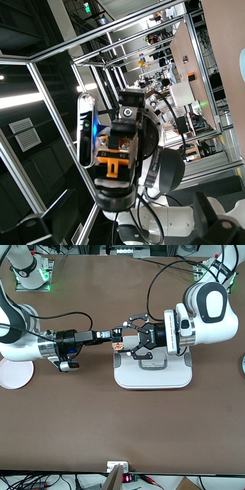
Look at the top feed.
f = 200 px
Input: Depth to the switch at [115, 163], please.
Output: 0.132 m
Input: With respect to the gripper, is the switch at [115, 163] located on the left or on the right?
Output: left
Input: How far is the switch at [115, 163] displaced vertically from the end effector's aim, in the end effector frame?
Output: up by 0.036 m
